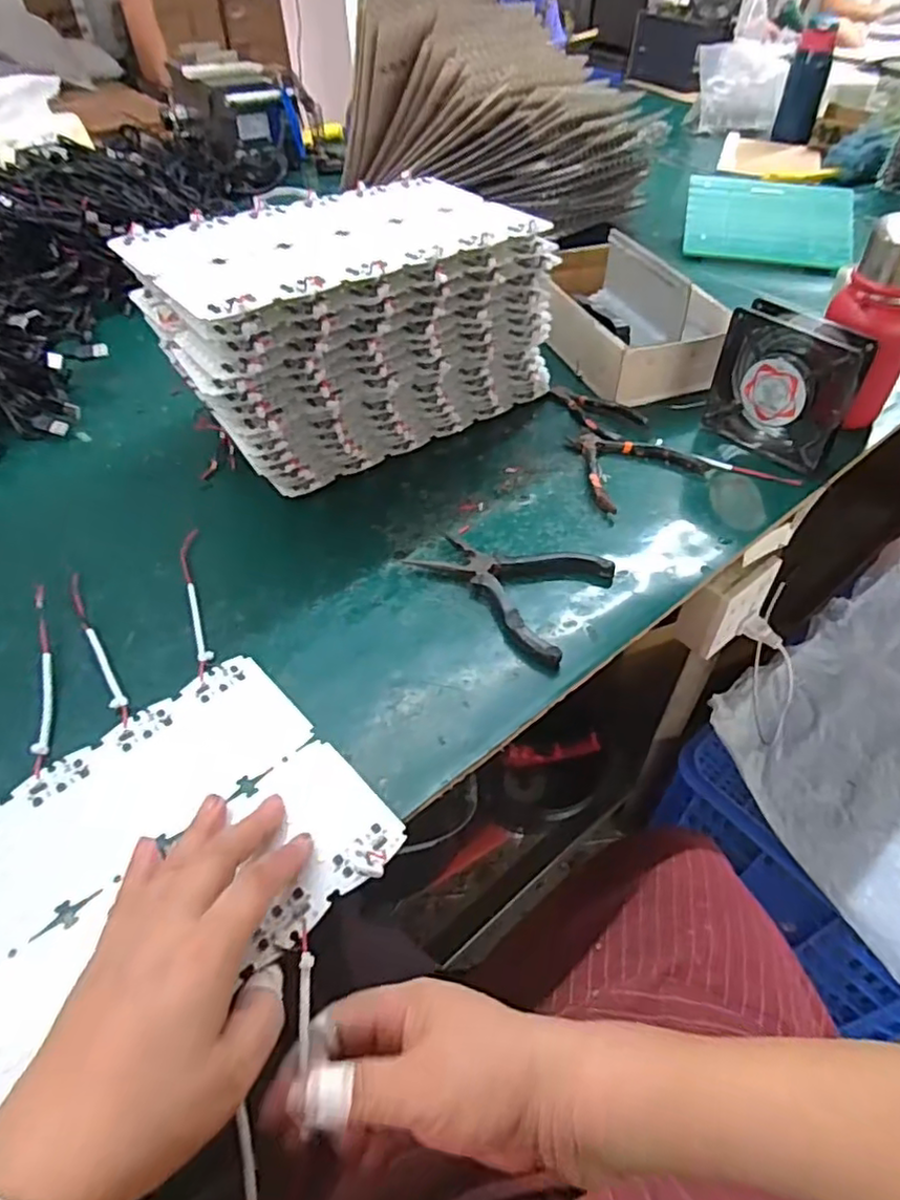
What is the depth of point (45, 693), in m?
0.425
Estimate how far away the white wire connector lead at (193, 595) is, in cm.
48.0
